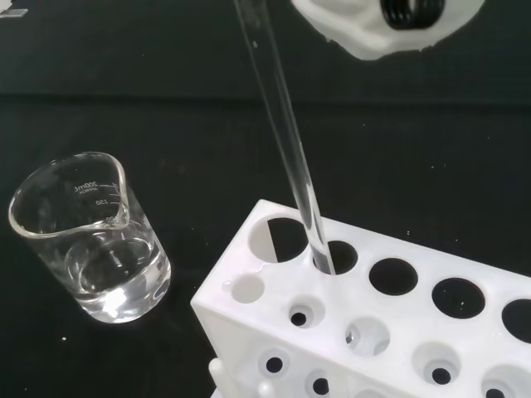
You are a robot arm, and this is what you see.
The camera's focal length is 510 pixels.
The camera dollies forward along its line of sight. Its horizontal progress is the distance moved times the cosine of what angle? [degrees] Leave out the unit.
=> 47
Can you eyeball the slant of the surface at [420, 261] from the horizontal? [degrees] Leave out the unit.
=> 3
